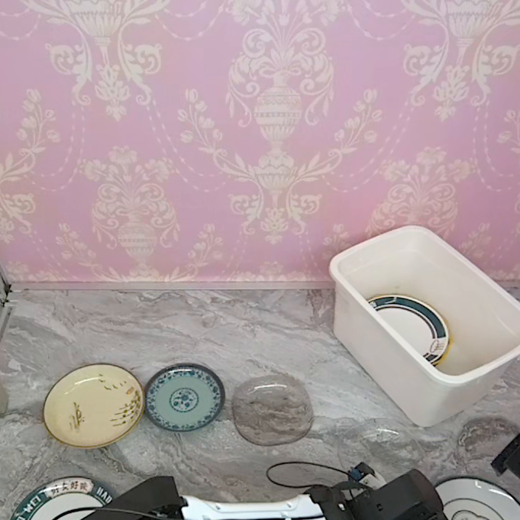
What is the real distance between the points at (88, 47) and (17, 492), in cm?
72.2
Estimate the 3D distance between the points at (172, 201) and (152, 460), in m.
0.493
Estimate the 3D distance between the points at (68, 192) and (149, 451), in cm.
51.8
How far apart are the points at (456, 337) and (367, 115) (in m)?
0.462
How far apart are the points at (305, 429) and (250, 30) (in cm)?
65.2
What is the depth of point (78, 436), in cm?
99.5
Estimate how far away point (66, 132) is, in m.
0.998
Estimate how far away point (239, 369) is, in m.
1.103
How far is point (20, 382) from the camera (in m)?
1.080
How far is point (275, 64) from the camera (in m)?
0.905
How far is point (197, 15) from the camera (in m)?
0.848
